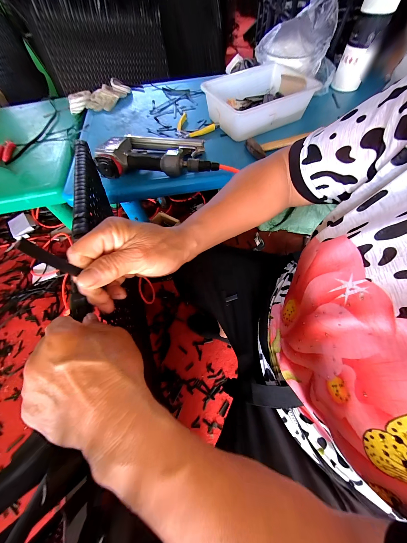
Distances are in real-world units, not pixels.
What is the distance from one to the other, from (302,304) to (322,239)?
3.18 inches

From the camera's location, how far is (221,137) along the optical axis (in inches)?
21.49

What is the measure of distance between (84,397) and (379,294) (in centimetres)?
23.4

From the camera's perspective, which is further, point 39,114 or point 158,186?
point 39,114

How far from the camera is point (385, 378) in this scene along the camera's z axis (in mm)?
141

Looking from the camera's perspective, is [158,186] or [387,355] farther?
[158,186]

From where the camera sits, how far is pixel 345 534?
12.7 cm

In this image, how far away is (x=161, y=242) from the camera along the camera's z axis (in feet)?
0.570

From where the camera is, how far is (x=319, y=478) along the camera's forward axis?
249 mm

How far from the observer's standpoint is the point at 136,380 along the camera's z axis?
0.454 ft

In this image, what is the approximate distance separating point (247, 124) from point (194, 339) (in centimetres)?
72.3

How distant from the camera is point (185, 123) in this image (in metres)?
0.604

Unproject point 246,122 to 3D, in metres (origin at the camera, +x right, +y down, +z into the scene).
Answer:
(0.108, -0.378, 0.488)

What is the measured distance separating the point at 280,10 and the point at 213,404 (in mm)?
2282

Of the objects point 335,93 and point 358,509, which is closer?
point 358,509

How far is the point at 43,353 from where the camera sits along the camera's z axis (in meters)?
0.132

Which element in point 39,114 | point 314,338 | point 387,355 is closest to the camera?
point 387,355

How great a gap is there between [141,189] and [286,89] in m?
0.568

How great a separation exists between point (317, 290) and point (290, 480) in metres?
0.169

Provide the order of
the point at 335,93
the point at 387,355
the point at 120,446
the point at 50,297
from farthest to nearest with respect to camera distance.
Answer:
the point at 50,297
the point at 335,93
the point at 387,355
the point at 120,446

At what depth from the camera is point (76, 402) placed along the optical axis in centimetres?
12.5

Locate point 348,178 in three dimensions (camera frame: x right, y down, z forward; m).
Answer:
(0.150, -0.096, 0.200)

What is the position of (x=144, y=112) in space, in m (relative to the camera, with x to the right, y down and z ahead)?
(-0.202, -0.545, 0.661)
